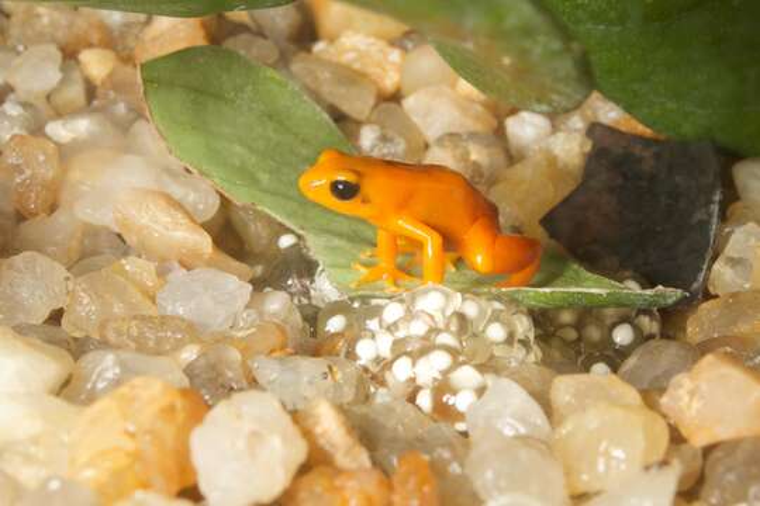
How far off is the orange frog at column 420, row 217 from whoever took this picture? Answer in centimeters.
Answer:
Approx. 17.4 cm
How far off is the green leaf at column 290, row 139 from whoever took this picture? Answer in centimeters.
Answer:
Approx. 17.4 cm
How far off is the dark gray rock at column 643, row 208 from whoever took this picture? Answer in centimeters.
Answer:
Approx. 18.3 cm
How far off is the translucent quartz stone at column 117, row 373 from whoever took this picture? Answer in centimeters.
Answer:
Approx. 15.1 cm
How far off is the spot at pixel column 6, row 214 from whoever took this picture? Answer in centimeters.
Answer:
Approx. 18.0 cm
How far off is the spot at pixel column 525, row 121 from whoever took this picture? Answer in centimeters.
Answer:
Approx. 19.7 cm
